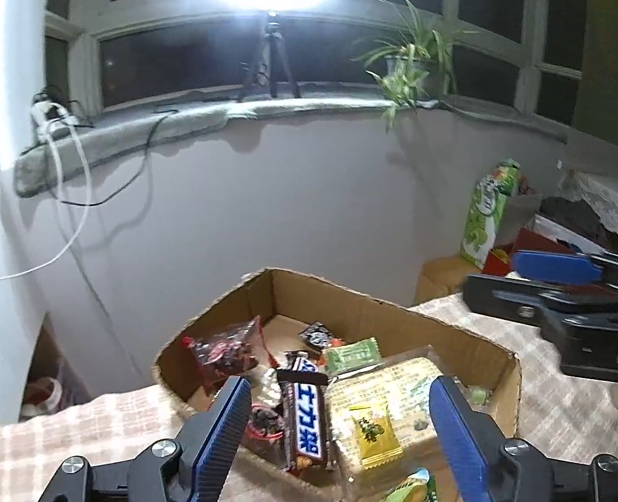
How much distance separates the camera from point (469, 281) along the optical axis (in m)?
0.141

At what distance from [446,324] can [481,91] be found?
6.095 feet

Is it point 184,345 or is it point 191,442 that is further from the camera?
point 184,345

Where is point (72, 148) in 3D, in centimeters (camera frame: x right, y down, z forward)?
(-41.8, -19.4, 46.5)

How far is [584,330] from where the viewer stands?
0.076m

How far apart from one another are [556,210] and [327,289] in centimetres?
96.5

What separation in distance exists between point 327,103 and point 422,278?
56.0 centimetres

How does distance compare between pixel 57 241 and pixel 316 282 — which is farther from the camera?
pixel 57 241

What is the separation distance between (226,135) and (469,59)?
1566 mm

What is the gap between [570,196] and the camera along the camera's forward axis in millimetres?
973

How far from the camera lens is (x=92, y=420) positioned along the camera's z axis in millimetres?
235

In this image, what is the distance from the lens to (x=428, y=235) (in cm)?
87.5

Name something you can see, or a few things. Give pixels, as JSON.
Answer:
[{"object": "checked cloth", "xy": [28, 472]}]

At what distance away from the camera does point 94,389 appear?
0.699 metres

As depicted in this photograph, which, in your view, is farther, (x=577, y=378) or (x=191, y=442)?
(x=577, y=378)

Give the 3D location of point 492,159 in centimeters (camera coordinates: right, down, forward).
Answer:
(50.6, -27.6, 82.4)

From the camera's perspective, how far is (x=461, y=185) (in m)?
0.832

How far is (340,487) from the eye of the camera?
0.643 feet
